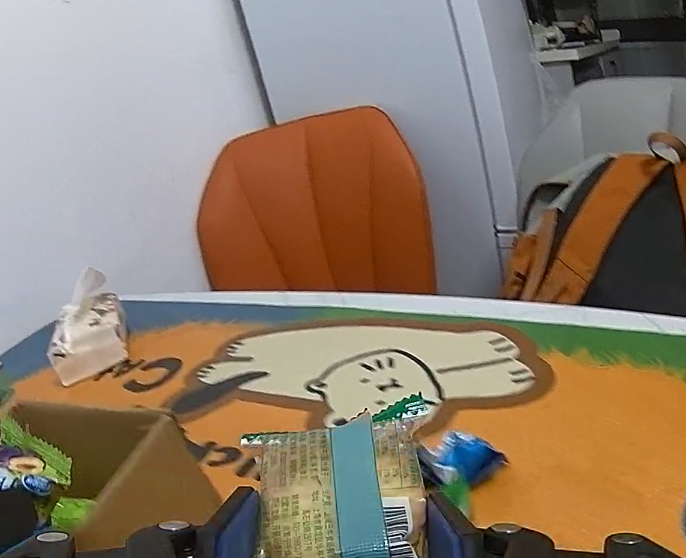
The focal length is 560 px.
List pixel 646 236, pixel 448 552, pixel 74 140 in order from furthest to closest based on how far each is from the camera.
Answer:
pixel 74 140, pixel 646 236, pixel 448 552

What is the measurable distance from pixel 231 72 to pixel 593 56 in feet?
5.009

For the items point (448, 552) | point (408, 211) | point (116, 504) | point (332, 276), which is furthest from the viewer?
point (332, 276)

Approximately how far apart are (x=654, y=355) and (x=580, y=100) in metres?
0.604

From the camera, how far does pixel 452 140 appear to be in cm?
109.0

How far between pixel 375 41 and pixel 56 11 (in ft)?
2.035

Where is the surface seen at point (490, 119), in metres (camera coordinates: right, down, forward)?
(0.282, -0.316, 1.039)

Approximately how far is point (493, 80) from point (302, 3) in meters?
0.435

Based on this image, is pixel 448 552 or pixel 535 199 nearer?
pixel 448 552

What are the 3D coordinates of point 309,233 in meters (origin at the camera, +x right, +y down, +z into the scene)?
(-0.069, -0.096, 1.162)

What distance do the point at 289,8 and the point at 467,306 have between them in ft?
2.905

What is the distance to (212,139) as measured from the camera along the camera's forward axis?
3.852 feet

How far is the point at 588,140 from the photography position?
32.46 inches

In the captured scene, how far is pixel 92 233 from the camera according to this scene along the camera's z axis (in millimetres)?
948

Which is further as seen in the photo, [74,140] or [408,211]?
[408,211]

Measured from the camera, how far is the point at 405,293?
3.610ft

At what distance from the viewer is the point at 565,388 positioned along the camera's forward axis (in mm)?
375

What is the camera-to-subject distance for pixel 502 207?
1103 millimetres

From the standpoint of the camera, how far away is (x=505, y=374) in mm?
410

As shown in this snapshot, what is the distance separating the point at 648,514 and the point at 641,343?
0.183 metres

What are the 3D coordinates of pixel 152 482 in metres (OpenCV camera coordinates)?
(-0.093, 0.096, 0.249)

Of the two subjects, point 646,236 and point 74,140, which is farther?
point 74,140

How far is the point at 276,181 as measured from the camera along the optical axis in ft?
3.789
